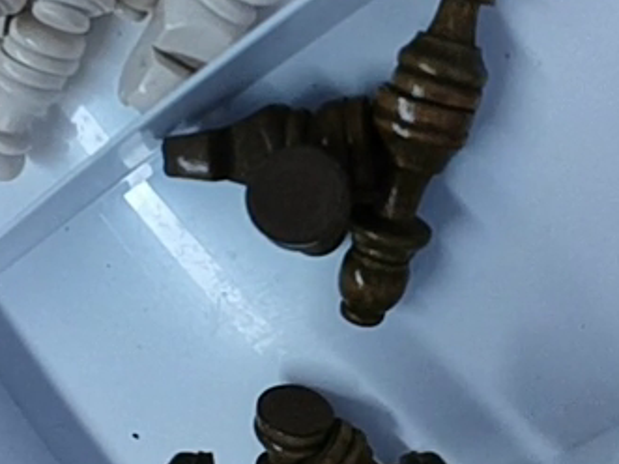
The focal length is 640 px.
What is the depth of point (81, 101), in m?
0.128
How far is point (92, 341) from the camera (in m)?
0.136
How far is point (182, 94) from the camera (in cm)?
9.0
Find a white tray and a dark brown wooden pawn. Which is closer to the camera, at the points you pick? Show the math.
White tray: pixel (85, 320), depth ≈ 13.6 cm
Dark brown wooden pawn: pixel (425, 109), depth ≈ 9.6 cm
Comparison: 9.6 < 13.6
Closer to the camera: dark brown wooden pawn
